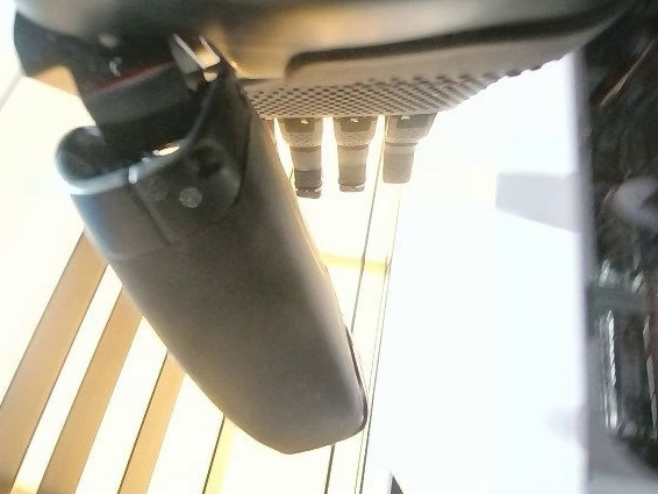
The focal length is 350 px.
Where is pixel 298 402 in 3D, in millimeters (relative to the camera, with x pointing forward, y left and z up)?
(83, 7, -37)

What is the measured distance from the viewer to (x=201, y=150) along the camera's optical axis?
0.155ft

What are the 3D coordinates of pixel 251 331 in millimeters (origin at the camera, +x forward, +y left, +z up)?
(65, 14, -16)

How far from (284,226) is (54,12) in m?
0.04

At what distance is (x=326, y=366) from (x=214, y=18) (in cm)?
6.7

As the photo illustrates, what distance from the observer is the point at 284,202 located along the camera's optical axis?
0.06 m

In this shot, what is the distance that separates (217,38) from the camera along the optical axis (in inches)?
1.83

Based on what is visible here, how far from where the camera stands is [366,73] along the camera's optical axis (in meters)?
0.06

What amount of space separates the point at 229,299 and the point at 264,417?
0.128ft

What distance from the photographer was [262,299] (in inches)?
2.41

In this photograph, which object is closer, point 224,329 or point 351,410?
point 224,329

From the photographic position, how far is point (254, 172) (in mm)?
54

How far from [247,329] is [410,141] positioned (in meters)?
0.10

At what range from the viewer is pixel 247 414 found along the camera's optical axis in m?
0.08

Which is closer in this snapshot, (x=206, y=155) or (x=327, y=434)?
(x=206, y=155)

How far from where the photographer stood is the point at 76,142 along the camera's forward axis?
50mm

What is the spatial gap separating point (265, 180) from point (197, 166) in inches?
0.46

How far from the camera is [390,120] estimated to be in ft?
0.40

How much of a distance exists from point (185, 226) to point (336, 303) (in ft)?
0.14

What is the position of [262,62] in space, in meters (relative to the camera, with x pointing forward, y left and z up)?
(0.053, 0.010, 0.028)
